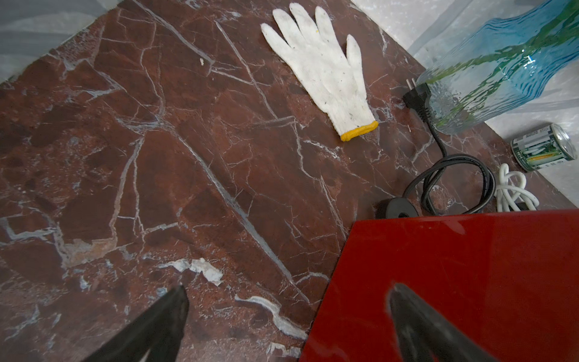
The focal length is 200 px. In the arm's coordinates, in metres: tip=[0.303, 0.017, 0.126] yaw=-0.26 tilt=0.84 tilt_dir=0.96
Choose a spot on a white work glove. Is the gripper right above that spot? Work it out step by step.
White work glove: at (328, 73)
Where the gripper would land: (245, 271)
Offset right in the picture ≈ 0.101 m
Offset up in the picture ≈ 0.244 m
Picture right, in the arm's axes = (cos(yaw), sin(yaw)) = (cos(-0.26), sin(-0.26)) = (0.966, -0.257)
Picture up, in the arm's axes = (-sin(yaw), cos(yaw)) = (0.257, 0.966)
Move = offset right × picture right + offset up × picture up = 0.101 × (0.966, -0.257) + 0.244 × (0.257, 0.966) = (0.160, 0.210) m
New position = tip + move = (0.303, 0.017) + (0.160, 0.210) = (0.463, 0.227) m
Distance to move = √(0.160² + 0.210²) = 0.264 m
Lined up (within 0.02 m)? 0.264 ≥ 0.02, so no
